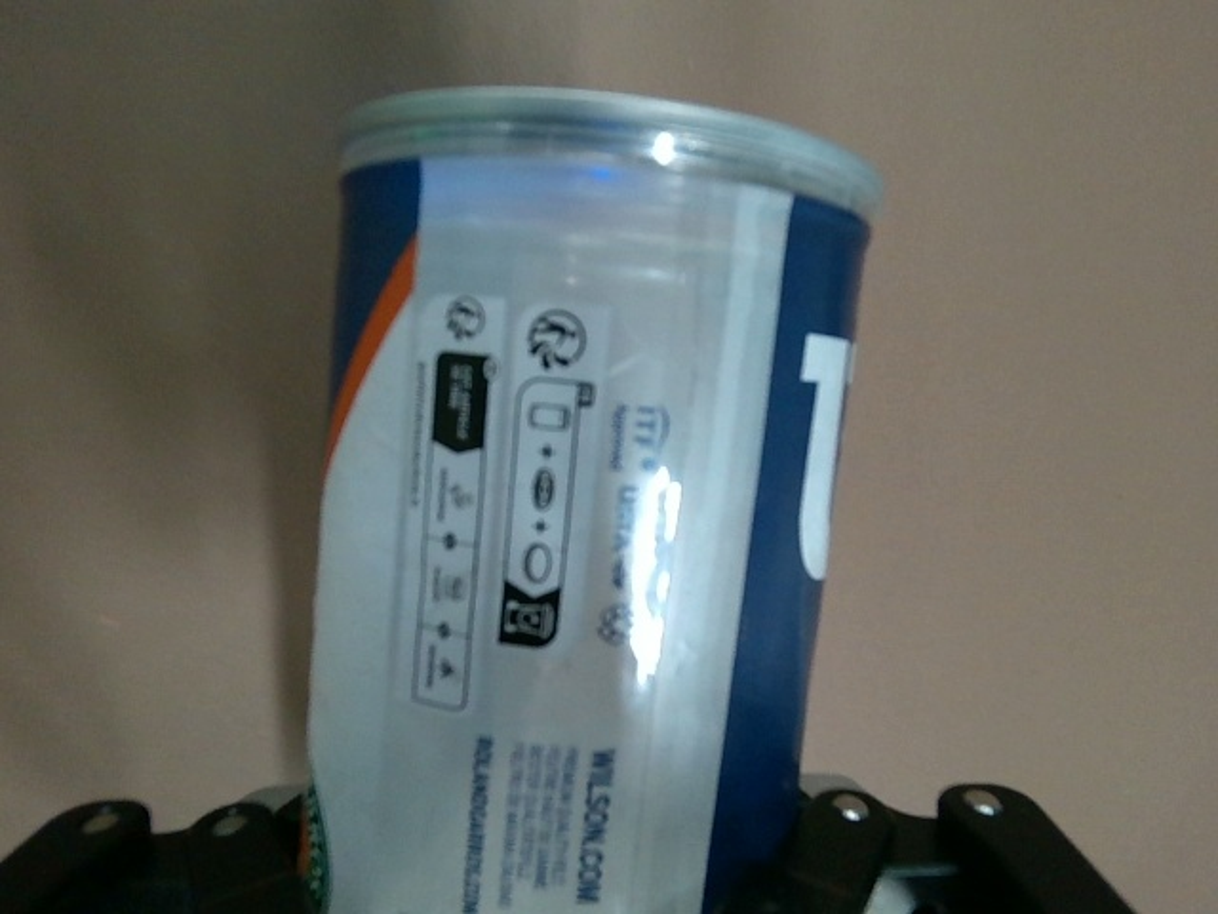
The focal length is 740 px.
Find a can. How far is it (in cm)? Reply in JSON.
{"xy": [598, 286], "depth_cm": 8.4}
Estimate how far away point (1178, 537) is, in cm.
29.3
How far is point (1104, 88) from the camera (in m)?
0.26
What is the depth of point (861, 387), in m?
0.25
